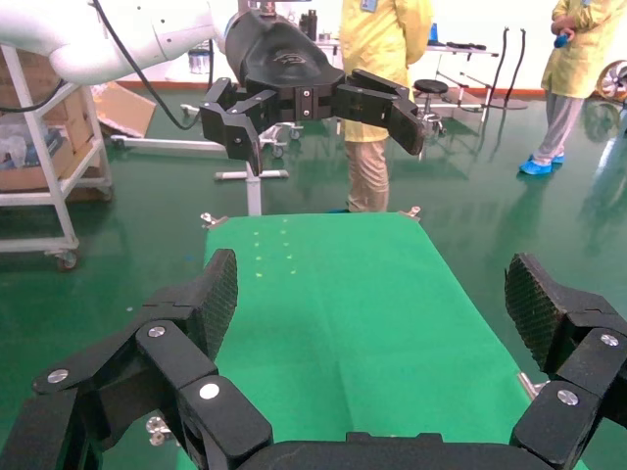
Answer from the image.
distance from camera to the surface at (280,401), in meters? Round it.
0.77 m from the camera.
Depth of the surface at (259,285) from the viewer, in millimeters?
Roughly 1057 mm from the viewpoint.
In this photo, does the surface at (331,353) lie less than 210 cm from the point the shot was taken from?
yes
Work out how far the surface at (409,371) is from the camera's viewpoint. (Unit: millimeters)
Close to 803 mm.
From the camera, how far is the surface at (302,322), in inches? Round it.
About 37 in.
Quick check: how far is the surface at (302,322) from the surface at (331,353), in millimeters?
Close to 113 mm.
